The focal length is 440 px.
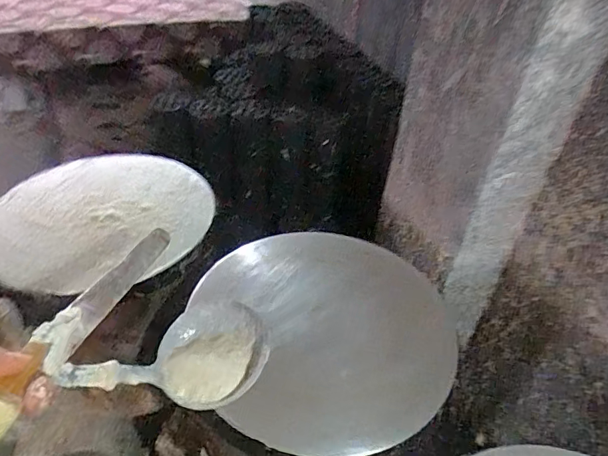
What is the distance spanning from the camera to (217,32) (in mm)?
1881

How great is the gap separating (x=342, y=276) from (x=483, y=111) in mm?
323

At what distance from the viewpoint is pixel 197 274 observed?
0.746 m

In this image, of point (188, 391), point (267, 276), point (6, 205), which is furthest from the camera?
point (6, 205)

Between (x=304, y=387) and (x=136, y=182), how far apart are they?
54.4cm

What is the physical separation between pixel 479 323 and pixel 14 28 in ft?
6.393

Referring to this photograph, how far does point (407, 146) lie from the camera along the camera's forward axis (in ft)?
2.868

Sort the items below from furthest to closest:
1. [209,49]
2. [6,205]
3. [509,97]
1. [209,49]
2. [6,205]
3. [509,97]

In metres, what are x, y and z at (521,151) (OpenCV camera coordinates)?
(0.314, -0.110, 0.640)

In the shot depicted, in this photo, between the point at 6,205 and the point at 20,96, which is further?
the point at 20,96

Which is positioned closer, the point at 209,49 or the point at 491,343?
the point at 491,343

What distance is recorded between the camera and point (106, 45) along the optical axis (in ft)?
5.773

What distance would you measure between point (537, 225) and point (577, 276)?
9.9 centimetres

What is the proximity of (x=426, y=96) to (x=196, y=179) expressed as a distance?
1.525 feet

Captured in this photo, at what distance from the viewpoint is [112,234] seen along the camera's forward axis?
2.458 ft

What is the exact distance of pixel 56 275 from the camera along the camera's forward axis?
0.680 metres

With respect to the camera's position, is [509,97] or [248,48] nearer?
[509,97]

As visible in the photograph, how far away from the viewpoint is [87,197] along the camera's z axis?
0.828m

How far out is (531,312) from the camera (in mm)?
797

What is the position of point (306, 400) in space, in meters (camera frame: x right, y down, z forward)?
(0.004, 0.212, 0.544)

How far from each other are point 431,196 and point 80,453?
947mm

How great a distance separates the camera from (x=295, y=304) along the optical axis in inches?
26.03

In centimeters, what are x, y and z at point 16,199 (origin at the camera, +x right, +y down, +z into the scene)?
(-52.7, -5.3, 81.2)
